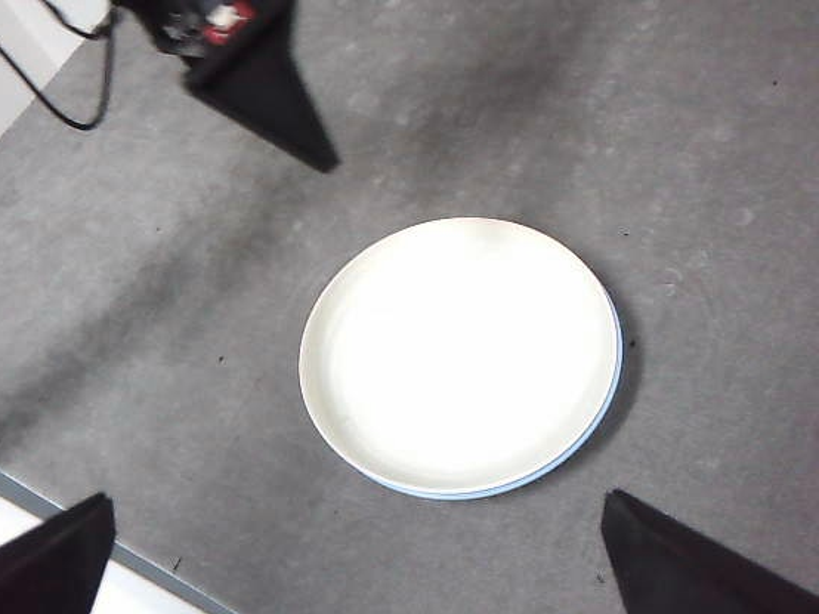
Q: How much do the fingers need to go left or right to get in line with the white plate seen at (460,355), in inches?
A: Right 2.7 inches
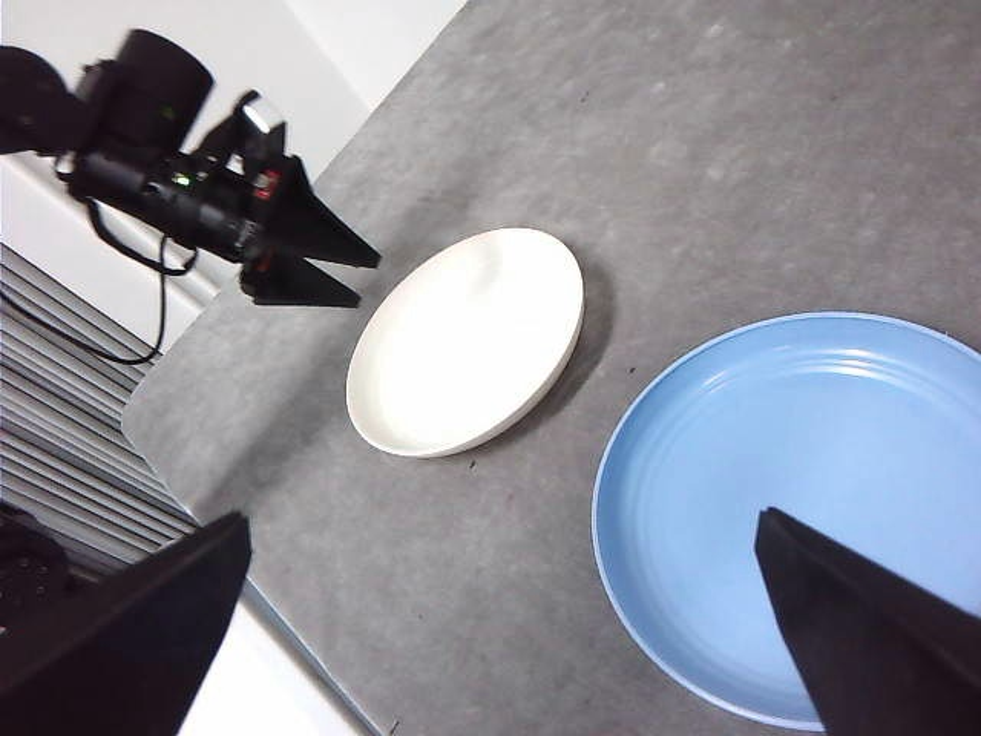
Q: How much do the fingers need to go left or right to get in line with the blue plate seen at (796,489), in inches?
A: Right 5.5 inches
